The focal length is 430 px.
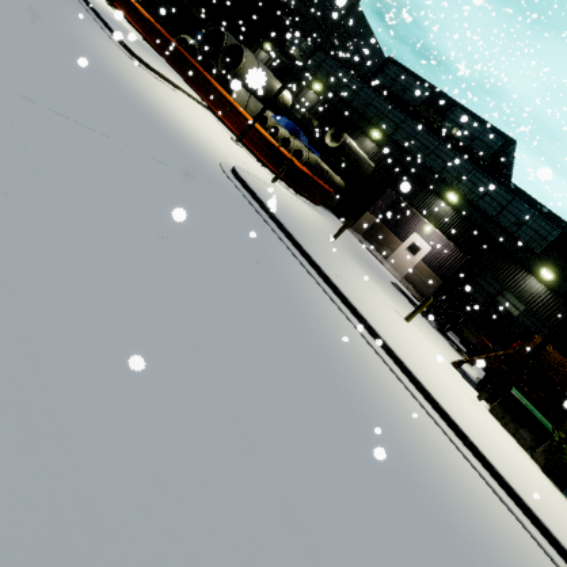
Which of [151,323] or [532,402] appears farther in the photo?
[532,402]

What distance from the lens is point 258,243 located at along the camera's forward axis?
10248 mm

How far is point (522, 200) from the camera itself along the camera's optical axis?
22.1 m

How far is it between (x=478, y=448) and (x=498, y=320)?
14.4 m

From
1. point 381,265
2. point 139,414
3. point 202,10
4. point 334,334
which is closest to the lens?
point 139,414

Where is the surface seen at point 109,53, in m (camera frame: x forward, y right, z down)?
(14.44, -6.26, -8.24)

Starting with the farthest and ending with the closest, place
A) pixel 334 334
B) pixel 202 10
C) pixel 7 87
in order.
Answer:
pixel 202 10 > pixel 334 334 > pixel 7 87

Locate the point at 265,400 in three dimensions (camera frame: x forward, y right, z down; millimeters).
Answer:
(5417, -227, 1358)

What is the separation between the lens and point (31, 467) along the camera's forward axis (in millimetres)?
2858

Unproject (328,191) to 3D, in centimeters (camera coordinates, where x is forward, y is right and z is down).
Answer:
(2232, 236, -488)

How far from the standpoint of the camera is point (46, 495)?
2811 millimetres

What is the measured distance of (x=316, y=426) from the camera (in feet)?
19.4

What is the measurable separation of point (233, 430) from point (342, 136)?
20.3 meters

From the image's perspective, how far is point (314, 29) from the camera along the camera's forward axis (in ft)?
128

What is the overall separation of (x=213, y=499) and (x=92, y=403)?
4.11 ft

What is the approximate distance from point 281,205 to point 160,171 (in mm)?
6393

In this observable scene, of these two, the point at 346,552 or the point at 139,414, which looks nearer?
the point at 139,414

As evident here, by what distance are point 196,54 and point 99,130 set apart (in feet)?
69.6

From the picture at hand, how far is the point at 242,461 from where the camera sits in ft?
14.3

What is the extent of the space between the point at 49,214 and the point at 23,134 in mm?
1802

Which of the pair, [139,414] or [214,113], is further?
[214,113]

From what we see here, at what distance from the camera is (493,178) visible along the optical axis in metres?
22.8

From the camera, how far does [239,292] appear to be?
7.26m
